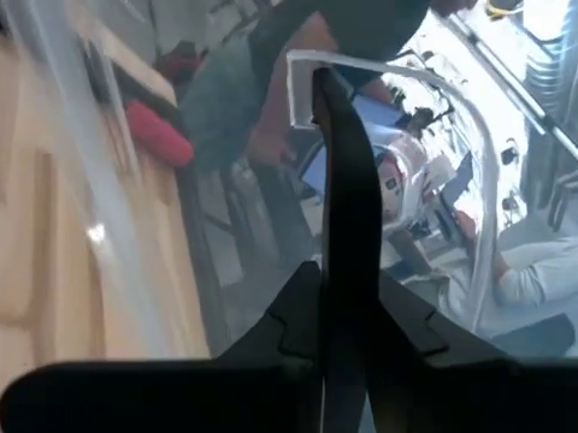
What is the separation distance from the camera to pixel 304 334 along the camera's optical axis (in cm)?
6.5

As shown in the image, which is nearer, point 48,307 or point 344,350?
point 344,350

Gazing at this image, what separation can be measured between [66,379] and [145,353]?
379mm

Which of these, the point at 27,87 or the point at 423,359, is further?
the point at 27,87

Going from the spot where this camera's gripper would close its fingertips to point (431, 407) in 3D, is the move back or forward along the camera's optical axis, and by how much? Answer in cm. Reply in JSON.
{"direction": "back", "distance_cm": 5.4}

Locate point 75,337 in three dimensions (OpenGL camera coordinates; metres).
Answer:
(-0.174, -0.099, -0.320)

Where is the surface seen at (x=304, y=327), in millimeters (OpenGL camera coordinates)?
(3, -19, -68)

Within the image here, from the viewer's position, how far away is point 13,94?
0.388 metres

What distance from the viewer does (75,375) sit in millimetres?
35

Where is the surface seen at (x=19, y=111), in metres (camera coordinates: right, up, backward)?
(-0.265, 0.104, -0.386)

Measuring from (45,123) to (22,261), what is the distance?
0.167 metres

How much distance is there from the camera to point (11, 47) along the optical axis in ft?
1.365

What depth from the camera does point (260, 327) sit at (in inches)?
2.68

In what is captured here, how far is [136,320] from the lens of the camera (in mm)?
387

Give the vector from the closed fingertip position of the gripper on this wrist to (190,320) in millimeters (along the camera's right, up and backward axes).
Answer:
(-126, -103, -348)

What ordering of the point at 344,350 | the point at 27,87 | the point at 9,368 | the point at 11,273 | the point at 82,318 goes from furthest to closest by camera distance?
1. the point at 27,87
2. the point at 82,318
3. the point at 11,273
4. the point at 9,368
5. the point at 344,350

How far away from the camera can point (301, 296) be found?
80 mm

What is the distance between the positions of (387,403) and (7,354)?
11.63 inches

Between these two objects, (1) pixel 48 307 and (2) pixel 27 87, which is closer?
(1) pixel 48 307

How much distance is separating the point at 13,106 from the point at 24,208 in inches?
4.63

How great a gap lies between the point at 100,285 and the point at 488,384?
1.265 ft

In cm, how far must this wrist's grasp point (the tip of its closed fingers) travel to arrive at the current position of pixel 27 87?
44.3

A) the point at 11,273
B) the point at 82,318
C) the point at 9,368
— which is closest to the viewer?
the point at 9,368

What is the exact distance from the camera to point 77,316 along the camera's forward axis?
1.086 ft

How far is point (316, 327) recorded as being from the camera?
0.068 meters

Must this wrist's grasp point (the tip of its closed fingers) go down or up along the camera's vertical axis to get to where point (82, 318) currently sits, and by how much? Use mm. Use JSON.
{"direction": "down", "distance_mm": 69}
